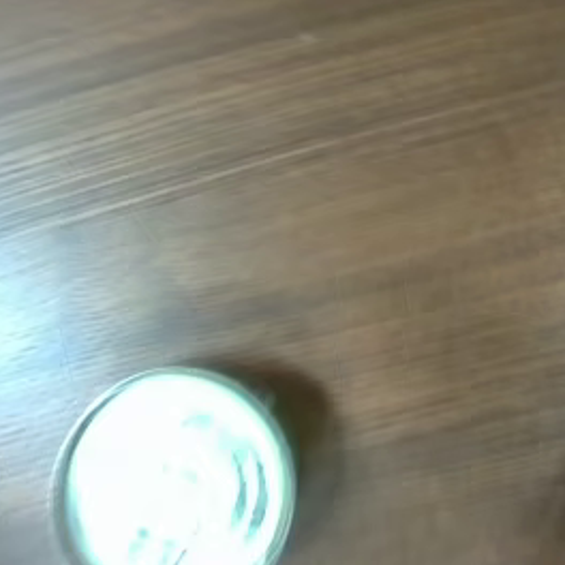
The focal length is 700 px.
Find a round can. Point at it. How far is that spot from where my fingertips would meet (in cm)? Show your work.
Where the fingertips would meet: pixel (328, 465), depth ≈ 9.5 cm
Round can: pixel (174, 471), depth ≈ 22.0 cm
Ahead = object depth - fingertip depth = 22.0 - 9.5 = 12.5 cm
Right of the fingertips ≈ -5.0 cm
Down from the fingertips ≈ 4.6 cm
Distance = √(ahead² + right² + down²) = √(12.5² + (-5.0)² + 4.6²) = 14.2 cm
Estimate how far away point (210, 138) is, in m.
0.26
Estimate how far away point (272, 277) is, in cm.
25.6
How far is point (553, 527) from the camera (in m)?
0.24
